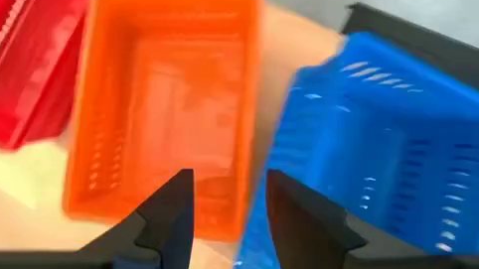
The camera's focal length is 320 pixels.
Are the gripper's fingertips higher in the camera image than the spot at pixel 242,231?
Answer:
yes
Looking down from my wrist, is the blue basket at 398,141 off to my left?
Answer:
no
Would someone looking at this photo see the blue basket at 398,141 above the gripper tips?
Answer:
yes
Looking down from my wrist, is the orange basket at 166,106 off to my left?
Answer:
yes
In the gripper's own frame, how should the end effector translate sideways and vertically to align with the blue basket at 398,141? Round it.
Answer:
13cm to the right, 3cm down
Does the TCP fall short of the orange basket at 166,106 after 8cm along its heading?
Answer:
yes
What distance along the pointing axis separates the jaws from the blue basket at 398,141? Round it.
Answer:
11cm
